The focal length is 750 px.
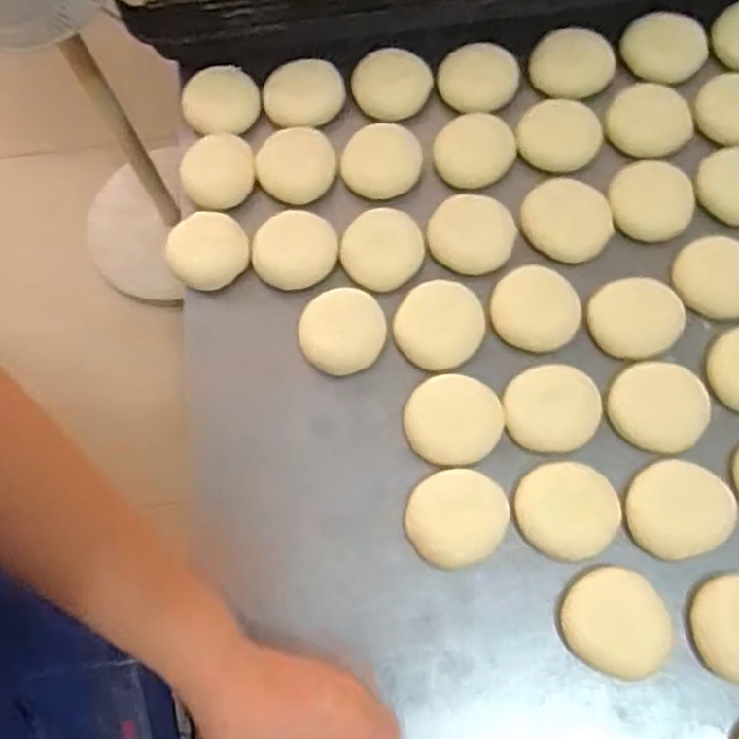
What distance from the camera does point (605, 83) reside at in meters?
0.637

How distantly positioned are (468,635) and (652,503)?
153mm

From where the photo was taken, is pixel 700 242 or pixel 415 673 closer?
pixel 415 673

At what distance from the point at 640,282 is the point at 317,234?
248 mm

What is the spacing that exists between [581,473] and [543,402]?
5.5 cm

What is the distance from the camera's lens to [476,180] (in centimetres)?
62.5

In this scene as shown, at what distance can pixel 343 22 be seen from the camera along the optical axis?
65.4cm

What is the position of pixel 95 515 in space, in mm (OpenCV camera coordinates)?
(-135, 72, 372)

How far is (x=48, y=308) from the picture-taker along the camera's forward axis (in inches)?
58.06

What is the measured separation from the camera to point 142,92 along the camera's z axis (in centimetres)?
145.1

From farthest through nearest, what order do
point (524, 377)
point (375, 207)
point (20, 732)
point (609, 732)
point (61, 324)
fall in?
point (61, 324) → point (375, 207) → point (524, 377) → point (609, 732) → point (20, 732)

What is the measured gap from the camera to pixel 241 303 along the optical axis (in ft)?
2.000

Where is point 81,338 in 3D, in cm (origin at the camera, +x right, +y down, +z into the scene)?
(-55.8, -5.9, 146.2)

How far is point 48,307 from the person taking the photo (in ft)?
4.841

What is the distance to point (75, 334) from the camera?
1.467 m

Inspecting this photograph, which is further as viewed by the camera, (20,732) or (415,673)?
(415,673)

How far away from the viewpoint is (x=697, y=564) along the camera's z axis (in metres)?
0.505

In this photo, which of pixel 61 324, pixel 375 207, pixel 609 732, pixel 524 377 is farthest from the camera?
pixel 61 324

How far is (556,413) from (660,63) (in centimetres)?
34.0

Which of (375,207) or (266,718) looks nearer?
(266,718)

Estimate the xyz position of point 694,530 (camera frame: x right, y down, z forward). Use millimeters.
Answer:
(215, 107, 500)

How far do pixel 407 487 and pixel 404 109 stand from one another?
0.329 metres

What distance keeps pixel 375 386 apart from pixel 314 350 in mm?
53
